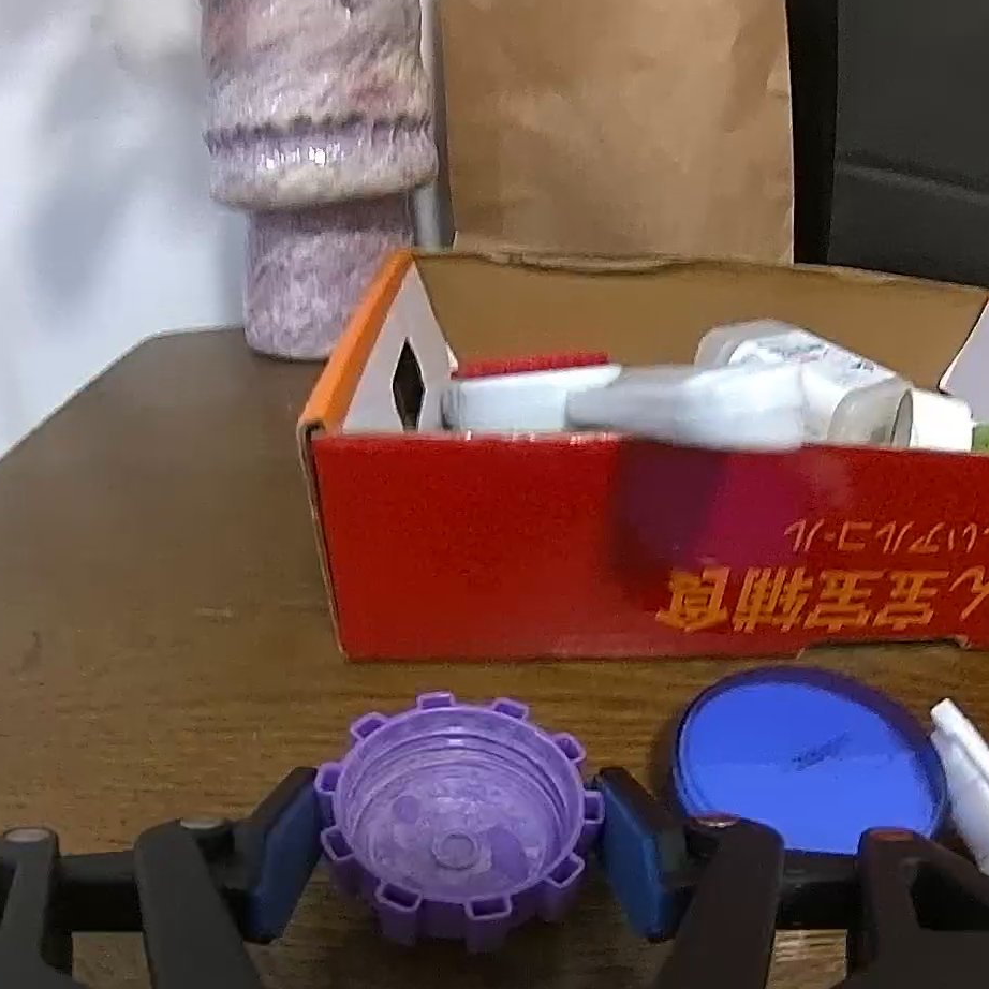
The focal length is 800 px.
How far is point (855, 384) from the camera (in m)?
0.282
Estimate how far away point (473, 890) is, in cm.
13.1
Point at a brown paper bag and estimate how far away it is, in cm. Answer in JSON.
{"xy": [613, 64], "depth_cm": 36.9}
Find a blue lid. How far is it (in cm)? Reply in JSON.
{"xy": [802, 752], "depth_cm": 16.6}
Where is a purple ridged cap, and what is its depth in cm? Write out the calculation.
Position in the image: (463, 820)
Edge pixels: (331, 869), (581, 773)
Size in pixels = √((581 - 331)² + (869 - 773)²) = 268 px
Physical size ≈ 4.7 cm
Distance = focal length · physical size / size in pixels = 800 · 4.7 / 268 = 14.0 cm
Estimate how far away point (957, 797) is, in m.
0.147
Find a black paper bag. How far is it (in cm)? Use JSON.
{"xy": [982, 55], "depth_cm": 29.4}
